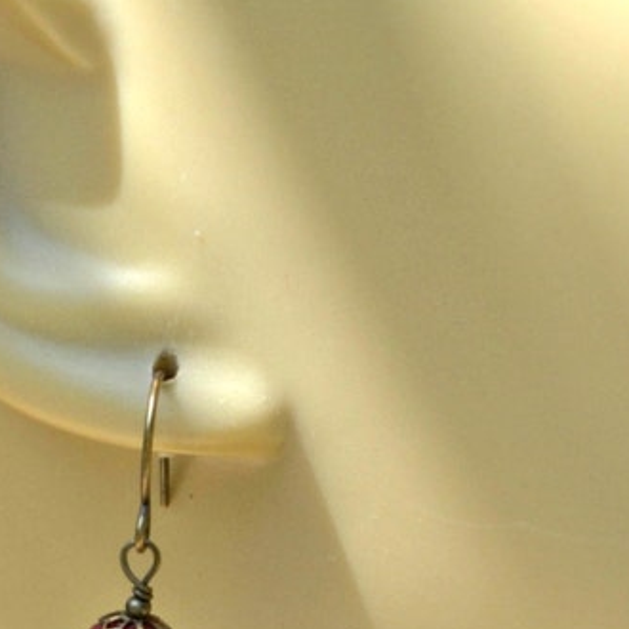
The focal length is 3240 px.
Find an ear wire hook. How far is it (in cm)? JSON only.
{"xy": [147, 456], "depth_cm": 25.4}
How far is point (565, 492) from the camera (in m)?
0.247
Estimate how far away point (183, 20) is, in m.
0.251
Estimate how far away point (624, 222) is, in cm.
24.1
